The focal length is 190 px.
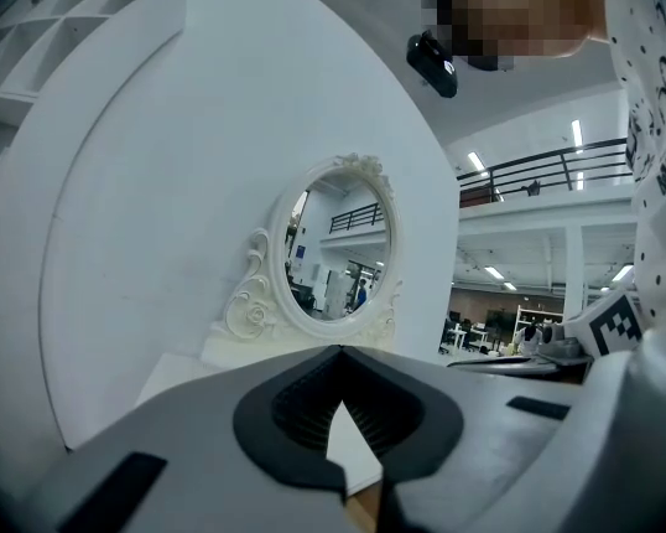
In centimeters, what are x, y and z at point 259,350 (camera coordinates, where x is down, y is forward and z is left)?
(23.7, 49.1, 20.8)

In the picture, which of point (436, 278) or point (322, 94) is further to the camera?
point (436, 278)

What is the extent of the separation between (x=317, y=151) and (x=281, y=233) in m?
0.347

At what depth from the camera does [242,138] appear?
49.6 cm

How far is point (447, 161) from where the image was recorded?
1.105 m

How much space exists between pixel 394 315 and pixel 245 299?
1.988 ft

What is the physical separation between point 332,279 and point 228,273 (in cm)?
34.5

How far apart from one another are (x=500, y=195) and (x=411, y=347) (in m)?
3.429

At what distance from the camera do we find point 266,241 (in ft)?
1.692

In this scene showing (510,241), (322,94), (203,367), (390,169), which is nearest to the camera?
(203,367)

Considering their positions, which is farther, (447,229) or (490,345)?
(490,345)

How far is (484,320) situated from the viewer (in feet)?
17.503

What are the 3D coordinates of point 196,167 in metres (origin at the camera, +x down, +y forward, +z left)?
(-0.285, 0.446, 0.409)

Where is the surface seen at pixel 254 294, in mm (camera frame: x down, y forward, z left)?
(80, 513, 223)

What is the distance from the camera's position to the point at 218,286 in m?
0.502

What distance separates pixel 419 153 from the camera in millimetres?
907

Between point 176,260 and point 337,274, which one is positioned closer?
point 176,260

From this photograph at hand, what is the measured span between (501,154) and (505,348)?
588.1 centimetres

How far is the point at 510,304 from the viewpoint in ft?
15.728

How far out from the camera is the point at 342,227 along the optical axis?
69.1cm

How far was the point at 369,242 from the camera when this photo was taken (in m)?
0.758

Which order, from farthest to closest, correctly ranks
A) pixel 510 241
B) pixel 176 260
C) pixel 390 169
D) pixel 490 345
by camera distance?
pixel 490 345 > pixel 510 241 > pixel 390 169 > pixel 176 260

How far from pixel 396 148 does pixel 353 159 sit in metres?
0.366
